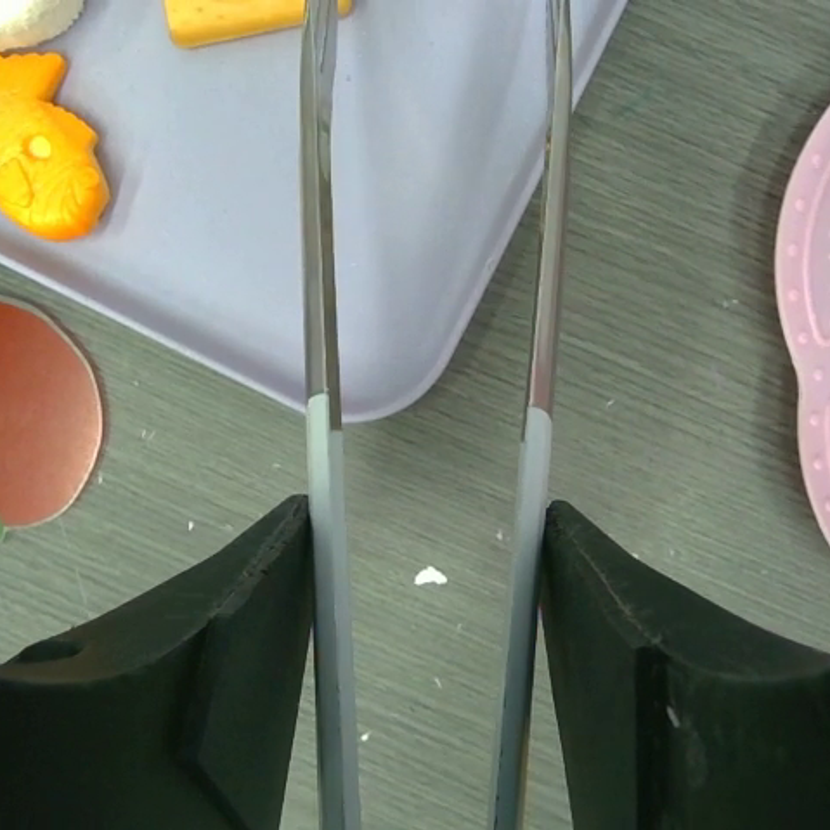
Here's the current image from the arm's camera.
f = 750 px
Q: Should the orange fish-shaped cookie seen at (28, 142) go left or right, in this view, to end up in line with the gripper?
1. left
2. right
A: 2. right
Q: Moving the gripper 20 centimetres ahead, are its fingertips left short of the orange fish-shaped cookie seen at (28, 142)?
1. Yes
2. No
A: 2. No
